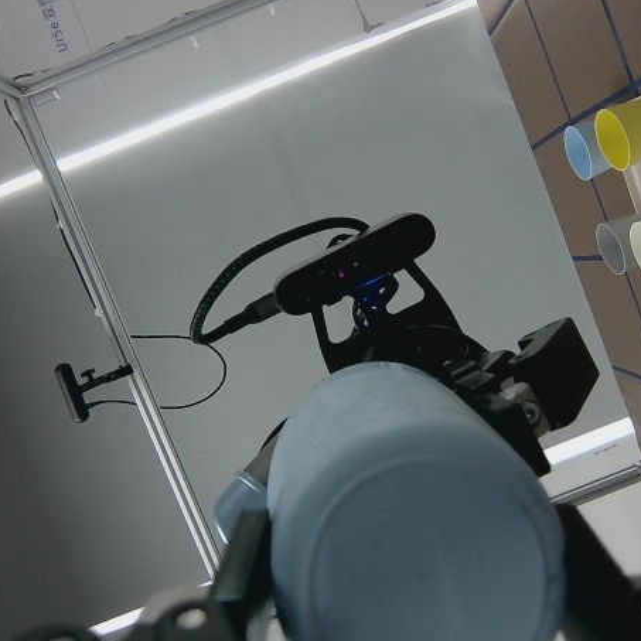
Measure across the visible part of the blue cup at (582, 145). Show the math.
Real size ≈ 7.0 cm
Edges: (575, 126), (594, 175)
Size in the image = √((594 − 575)² + (175 − 126)²) = 53 px
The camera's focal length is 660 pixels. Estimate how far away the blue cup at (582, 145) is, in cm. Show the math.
Distance = focal length × real size / size in the image = 660 × 7.0 / 53 = 87.2 cm
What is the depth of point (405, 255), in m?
0.33
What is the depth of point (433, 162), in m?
2.10
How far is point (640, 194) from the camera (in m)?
0.94
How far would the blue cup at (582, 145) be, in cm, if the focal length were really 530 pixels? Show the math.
Distance = focal length × real size / size in the image = 530 × 7.0 / 53 = 70.0 cm
